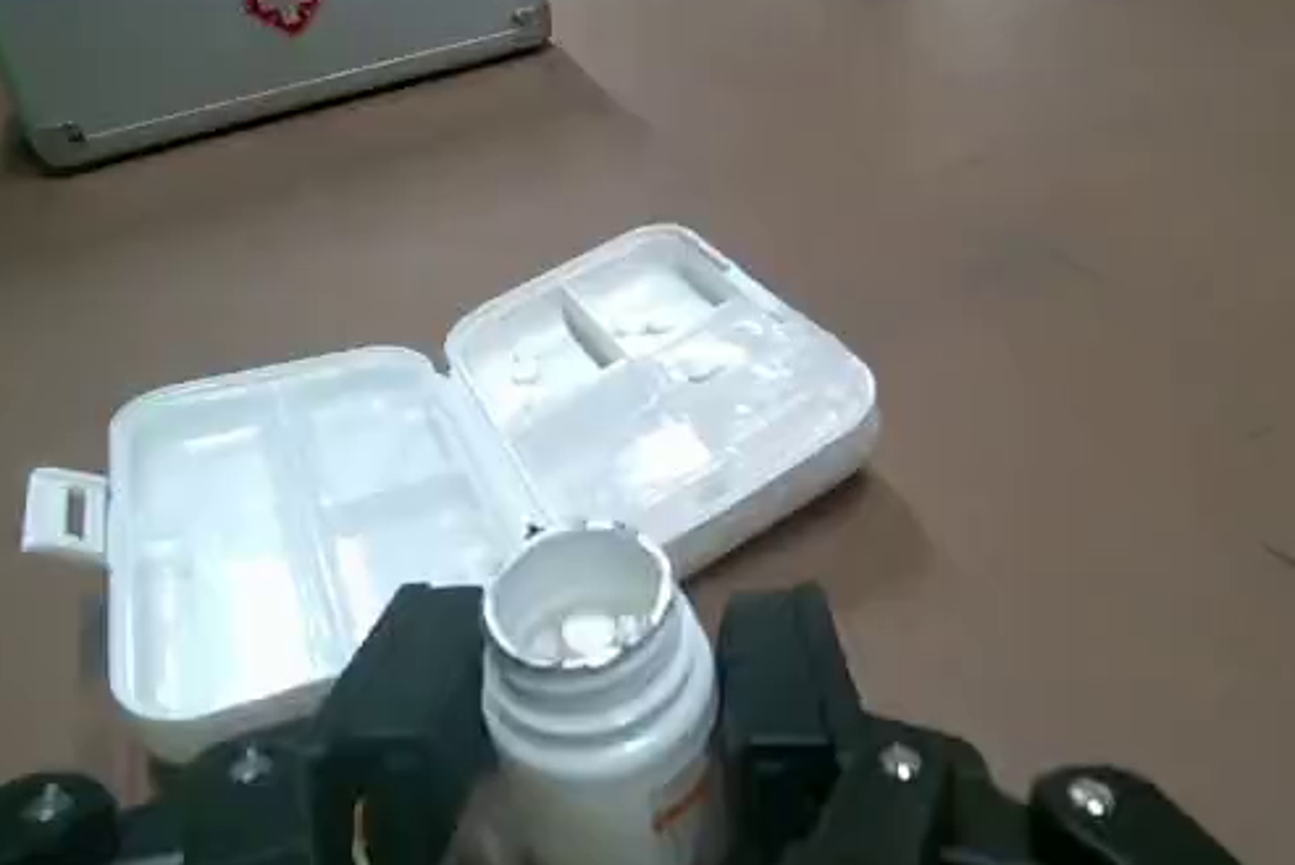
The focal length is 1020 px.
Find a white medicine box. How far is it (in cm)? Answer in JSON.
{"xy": [642, 390], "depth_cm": 23.0}
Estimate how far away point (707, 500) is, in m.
0.20
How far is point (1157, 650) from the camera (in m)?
0.18
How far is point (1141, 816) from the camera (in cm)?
9.1
